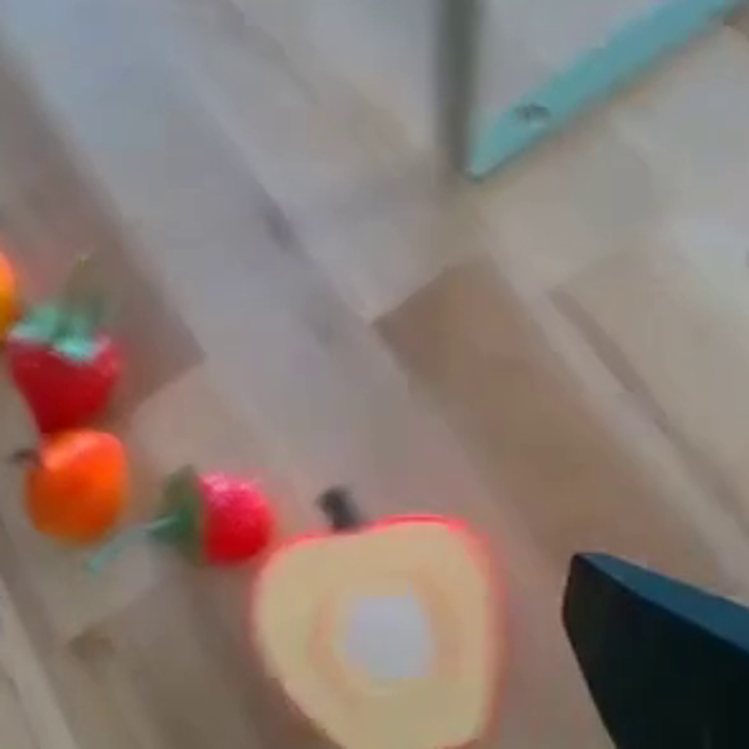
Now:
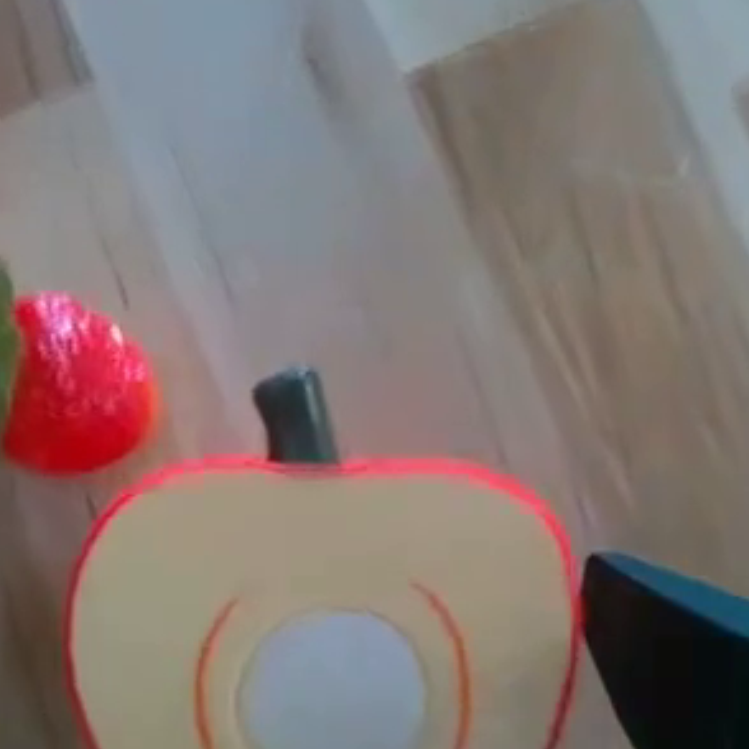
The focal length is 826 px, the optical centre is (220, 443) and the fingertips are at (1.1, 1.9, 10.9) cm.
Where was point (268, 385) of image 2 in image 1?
[323, 496]
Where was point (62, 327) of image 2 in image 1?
[222, 489]
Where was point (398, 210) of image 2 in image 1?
[379, 395]
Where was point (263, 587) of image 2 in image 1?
[339, 591]
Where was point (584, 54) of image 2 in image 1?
[463, 292]
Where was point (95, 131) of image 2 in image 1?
[214, 385]
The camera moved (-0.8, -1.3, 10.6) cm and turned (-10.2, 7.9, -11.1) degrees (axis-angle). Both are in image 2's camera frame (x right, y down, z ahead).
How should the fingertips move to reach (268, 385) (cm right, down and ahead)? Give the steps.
Match in image 1: (323, 496)
Lens distortion: too large to triangulate
Depth ~ 9.1 cm
Right of the camera = (x - centre x) * depth / focal length = (268 - 220) * 9.1 / 826 = 0.5 cm
Down from the camera = (y - centre y) * depth / focal length = (385 - 443) * 9.1 / 826 = -0.6 cm
Offset = (right, down, depth) - fingertips = (0.5, -0.6, 9.1) - (1.1, 1.9, 10.9) = (-0.6, -2.5, -1.8) cm
Is that point where the fingertips would close? no
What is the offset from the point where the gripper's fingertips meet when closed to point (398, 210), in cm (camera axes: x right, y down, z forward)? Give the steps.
Match in image 1: (379, 395)
Lens distortion: small
Corrected for the turn = (379, 395) rotated by (10.2, -7.9, 11.1) degrees = (287, 268)
Parallax in x = 287 - 398 = -111 px
Pixels from centre = 287 - 220 = 67 px
Depth = (focal length * move right - pixels from centre * move ahead) / parallax = (826 * (-0.8) - 67 * 10.6) / (-111) = (-660.8 - 710.2) / (-111) = -1371 / (-111) = 12.4 cm
Right of the camera = (x - centre x) * depth / focal length = (398 - 220) * 12.4 / 826 = 2.7 cm
Down from the camera = (y - centre y) * depth / focal length = (210 - 443) * 12.4 / 826 = -3.5 cm
Offset = (right, down, depth) - fingertips = (2.7, -3.5, 12.4) - (1.1, 1.9, 10.9) = (1.6, -5.4, 1.5) cm
Is that point where the fingertips would close? no
